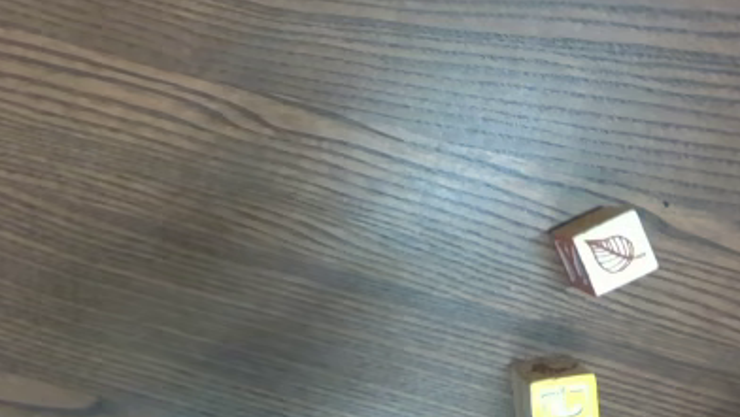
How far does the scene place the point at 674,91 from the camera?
11.90 inches

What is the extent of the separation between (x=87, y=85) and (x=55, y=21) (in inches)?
1.30

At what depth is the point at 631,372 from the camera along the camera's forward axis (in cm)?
30.5

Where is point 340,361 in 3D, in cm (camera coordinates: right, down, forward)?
(-1.5, 7.5, 29.7)

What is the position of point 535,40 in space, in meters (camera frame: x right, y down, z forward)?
(0.078, -0.079, 0.298)

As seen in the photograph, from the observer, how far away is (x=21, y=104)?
11.24 inches

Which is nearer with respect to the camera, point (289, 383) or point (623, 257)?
point (623, 257)

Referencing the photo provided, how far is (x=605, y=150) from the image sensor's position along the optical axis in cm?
30.1

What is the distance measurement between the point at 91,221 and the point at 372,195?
5.34 inches

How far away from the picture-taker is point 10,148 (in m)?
0.286

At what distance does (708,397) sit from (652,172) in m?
0.117

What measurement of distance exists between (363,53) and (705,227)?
7.35 inches

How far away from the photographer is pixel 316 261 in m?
0.295

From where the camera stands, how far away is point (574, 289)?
30.2 cm

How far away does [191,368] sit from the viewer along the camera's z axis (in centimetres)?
29.3

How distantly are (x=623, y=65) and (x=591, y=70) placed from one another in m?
0.016

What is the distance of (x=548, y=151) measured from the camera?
0.984 ft

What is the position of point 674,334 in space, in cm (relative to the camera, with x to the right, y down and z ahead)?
(15.1, 6.3, 30.6)

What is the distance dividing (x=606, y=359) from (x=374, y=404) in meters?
0.117
